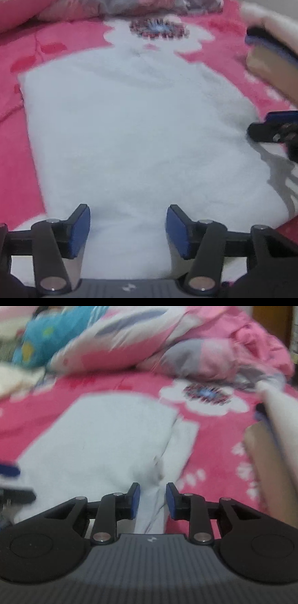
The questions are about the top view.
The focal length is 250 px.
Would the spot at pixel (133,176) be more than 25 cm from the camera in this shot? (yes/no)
No.
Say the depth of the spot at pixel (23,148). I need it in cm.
22.7 cm.
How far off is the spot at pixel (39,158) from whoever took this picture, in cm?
18.4 cm.
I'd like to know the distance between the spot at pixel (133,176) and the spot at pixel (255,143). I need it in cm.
11.5 cm.
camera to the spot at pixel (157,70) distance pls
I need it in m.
0.293 m.
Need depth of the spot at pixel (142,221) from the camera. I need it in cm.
15.0 cm.
